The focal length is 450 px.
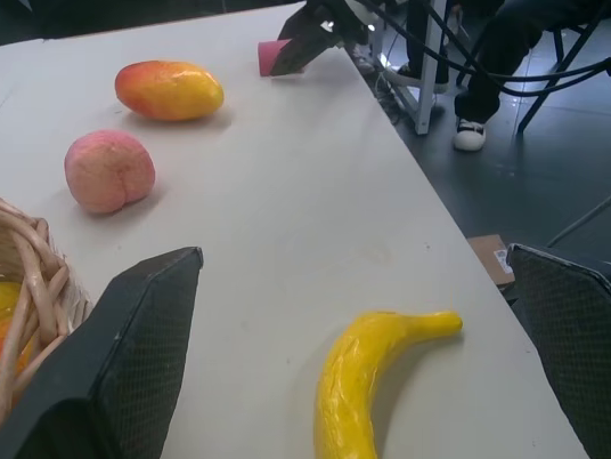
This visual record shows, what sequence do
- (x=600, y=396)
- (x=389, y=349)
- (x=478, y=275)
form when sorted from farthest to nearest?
(x=478, y=275) > (x=389, y=349) > (x=600, y=396)

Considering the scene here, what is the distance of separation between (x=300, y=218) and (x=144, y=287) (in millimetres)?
256

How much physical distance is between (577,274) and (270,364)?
18.5 cm

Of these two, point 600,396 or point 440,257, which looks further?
point 440,257

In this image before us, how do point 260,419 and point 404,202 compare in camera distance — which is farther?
point 404,202

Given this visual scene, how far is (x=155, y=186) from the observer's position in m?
0.367

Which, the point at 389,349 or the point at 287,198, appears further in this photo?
the point at 287,198

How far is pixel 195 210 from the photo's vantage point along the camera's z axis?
343 mm

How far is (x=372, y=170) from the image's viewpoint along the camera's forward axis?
0.363 metres

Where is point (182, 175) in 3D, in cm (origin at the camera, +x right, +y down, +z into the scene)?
(-10.3, -4.5, 37.8)

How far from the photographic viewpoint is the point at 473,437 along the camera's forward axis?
20.3 cm

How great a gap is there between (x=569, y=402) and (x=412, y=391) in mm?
151

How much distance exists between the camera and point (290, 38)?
0.455 meters

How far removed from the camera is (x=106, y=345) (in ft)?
0.199

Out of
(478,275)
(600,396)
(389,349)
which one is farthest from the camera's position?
(478,275)

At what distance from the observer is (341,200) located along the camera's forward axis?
338 millimetres

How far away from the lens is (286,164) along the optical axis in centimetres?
37.7

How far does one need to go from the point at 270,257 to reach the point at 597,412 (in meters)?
0.238

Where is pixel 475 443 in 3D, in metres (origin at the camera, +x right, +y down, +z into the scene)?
(0.077, 0.096, 0.202)

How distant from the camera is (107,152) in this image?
1.013 ft

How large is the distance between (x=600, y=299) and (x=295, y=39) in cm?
42.7

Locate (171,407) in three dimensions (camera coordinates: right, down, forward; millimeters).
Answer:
(-23, 31, 77)

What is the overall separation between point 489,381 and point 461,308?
0.046 m
